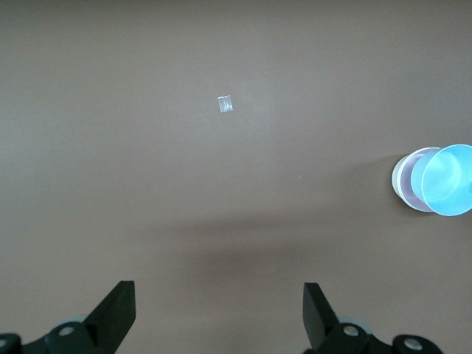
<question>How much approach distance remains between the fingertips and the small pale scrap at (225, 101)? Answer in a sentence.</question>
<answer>Ignoring sideways offset, the small pale scrap at (225, 101) is ahead of the fingertips along the approach axis by 39.6 cm.</answer>
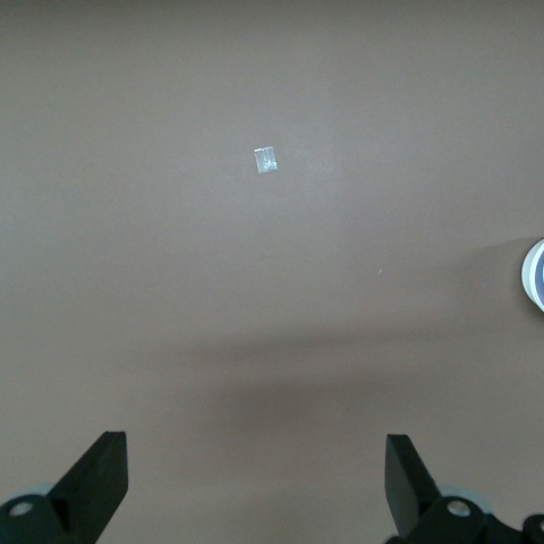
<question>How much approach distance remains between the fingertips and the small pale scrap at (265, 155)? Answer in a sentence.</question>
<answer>Ignoring sideways offset, the small pale scrap at (265, 155) is ahead of the fingertips along the approach axis by 39.6 cm.</answer>
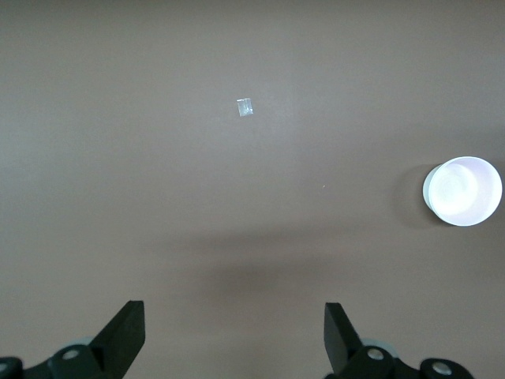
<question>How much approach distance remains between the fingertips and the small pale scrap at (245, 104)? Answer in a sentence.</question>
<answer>Ignoring sideways offset, the small pale scrap at (245, 104) is ahead of the fingertips along the approach axis by 39.3 cm.</answer>
